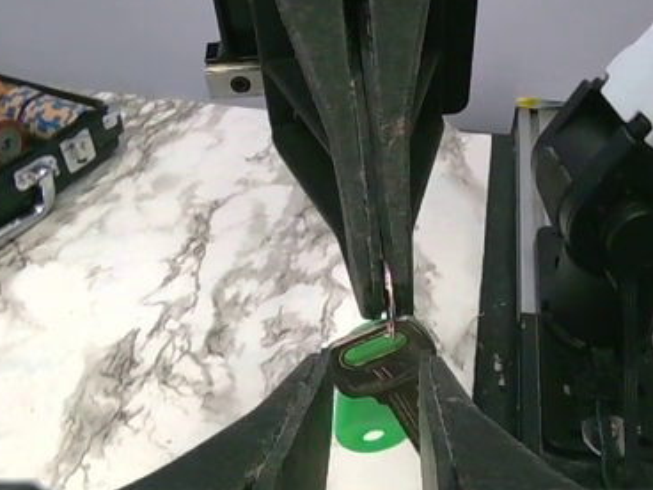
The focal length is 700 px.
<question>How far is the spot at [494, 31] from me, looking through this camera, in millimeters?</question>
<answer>Around 629 millimeters.</answer>
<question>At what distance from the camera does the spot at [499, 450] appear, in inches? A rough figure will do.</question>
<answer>4 inches or so.</answer>
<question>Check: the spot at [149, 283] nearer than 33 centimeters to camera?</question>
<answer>no</answer>
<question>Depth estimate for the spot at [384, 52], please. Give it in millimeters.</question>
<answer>152 millimeters or so.</answer>
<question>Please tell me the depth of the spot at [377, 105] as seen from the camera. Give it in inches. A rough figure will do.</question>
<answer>Around 6 inches.</answer>
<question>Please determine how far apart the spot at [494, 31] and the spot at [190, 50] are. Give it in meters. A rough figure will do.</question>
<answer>That's roughly 0.29 meters.</answer>
